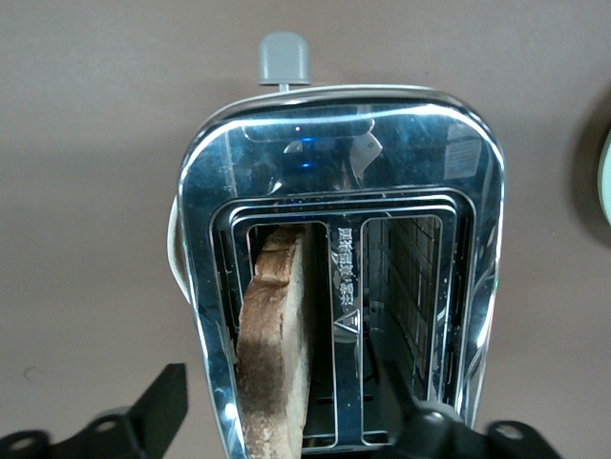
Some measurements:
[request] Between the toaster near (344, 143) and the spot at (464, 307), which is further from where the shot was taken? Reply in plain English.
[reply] Looks like the spot at (464, 307).
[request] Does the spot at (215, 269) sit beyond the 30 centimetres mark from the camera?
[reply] No.
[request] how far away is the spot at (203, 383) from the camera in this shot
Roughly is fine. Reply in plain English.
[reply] Close to 42 centimetres.
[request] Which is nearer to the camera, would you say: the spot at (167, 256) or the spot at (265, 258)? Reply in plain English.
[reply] Should be the spot at (265, 258).
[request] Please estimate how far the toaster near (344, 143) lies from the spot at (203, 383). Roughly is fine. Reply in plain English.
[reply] That's roughly 36 centimetres.
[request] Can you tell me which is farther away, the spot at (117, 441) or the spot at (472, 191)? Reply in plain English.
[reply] The spot at (472, 191) is further.
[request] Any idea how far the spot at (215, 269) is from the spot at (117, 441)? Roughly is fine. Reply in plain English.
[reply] About 8 centimetres apart.
